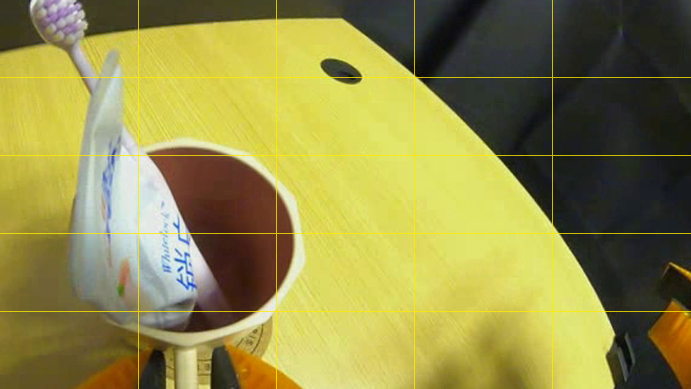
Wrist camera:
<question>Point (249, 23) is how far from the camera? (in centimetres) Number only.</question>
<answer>44.5</answer>
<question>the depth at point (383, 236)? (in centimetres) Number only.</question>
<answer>32.5</answer>
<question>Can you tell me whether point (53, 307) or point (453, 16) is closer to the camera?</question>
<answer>point (53, 307)</answer>
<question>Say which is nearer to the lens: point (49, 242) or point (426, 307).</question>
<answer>point (49, 242)</answer>
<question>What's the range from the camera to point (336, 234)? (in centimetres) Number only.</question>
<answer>30.5</answer>
